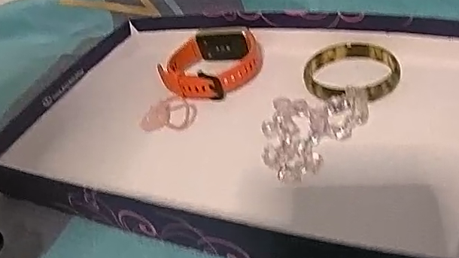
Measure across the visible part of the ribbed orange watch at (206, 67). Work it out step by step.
Physical span ≈ 7.0 cm
Endpoints: (171, 91), (254, 37)
Span in the image = √((254 - 171)² + (91 - 37)²) = 99 px
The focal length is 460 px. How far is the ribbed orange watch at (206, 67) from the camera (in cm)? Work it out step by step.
Distance = focal length · physical span / span in the image = 460 · 7.0 / 99 = 32.5 cm
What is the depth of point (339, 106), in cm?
26.2
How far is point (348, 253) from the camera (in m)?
0.164
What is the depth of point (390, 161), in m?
0.228
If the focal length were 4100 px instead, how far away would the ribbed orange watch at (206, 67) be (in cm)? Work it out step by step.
Distance = focal length · physical span / span in the image = 4100 · 7.0 / 99 = 289.9 cm
